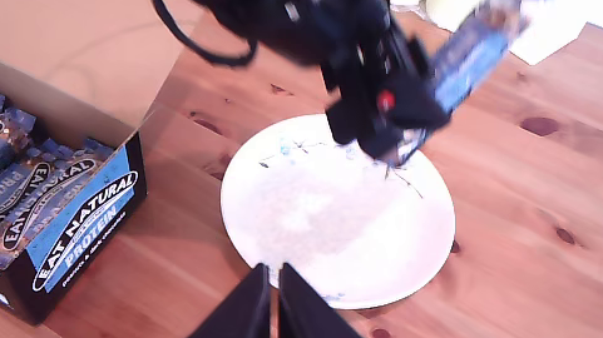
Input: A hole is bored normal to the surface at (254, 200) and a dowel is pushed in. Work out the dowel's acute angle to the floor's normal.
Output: 25 deg
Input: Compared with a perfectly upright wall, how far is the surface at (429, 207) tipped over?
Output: 52 deg
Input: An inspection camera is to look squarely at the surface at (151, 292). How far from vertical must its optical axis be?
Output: 0 deg
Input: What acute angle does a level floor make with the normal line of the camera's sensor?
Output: 50 deg
